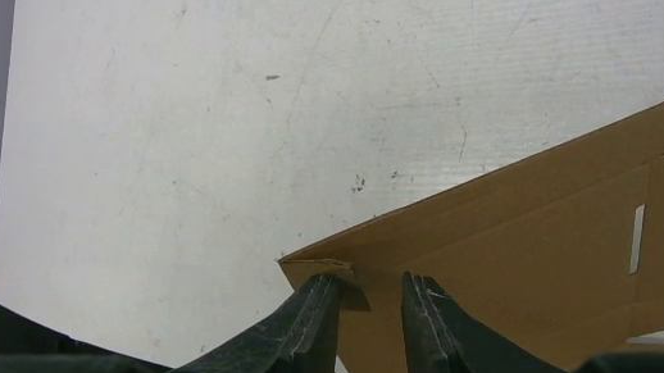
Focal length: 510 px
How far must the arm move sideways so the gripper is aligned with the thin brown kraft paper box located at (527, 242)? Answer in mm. right by 57 millimeters
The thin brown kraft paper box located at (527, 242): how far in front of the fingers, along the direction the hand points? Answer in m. 0.02 meters
